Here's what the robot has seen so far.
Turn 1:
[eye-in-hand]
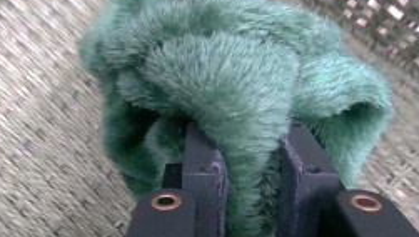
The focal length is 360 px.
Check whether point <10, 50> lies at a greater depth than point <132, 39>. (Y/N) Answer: Y
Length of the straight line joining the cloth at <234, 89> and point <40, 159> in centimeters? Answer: 17.2 cm
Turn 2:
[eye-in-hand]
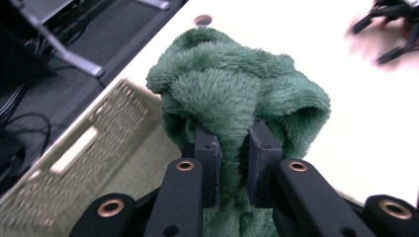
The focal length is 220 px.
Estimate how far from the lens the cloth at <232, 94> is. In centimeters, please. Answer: 9.0 cm
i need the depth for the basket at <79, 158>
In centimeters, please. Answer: 34.3 cm
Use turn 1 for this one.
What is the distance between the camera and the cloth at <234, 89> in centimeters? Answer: 9.0 cm
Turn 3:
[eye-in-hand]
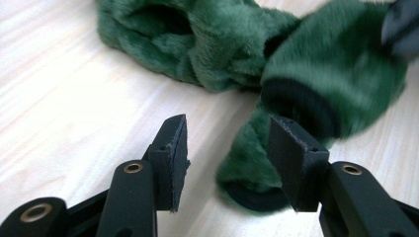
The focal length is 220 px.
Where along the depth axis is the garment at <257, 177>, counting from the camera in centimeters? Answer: 12.1 cm
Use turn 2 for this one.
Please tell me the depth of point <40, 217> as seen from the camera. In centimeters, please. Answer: 33.3 cm
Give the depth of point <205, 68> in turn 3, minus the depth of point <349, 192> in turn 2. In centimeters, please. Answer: -18.8 cm
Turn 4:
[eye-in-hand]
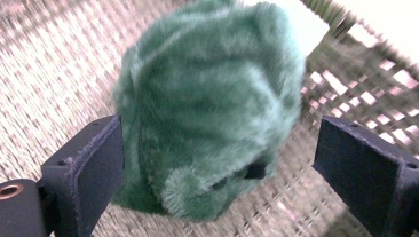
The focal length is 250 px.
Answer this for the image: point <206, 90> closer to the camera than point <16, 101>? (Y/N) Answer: Y
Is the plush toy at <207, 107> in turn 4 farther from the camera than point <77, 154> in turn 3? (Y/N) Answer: N
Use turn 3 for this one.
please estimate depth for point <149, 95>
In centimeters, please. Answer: 16.5 cm
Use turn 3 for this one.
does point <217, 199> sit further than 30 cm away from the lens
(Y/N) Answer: N
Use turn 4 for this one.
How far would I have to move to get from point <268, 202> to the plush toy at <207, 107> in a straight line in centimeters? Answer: 12.0 cm
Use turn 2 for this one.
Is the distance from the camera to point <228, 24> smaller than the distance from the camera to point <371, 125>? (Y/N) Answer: N
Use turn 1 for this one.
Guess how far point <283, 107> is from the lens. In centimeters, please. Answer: 9.2 cm
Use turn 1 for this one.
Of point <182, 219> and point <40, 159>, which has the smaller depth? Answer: point <182, 219>
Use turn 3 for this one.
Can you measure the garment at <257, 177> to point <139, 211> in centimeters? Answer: 8.3 cm
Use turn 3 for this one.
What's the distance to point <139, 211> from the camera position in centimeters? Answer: 5.2 cm
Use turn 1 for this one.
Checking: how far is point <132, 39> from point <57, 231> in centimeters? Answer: 15.5 cm
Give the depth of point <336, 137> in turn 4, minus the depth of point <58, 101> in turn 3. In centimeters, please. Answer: -6.4 cm
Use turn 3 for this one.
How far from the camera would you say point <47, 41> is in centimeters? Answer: 17.2 cm
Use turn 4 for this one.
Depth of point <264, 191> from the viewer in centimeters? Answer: 20.3 cm
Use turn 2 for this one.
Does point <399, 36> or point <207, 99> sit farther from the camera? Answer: point <399, 36>
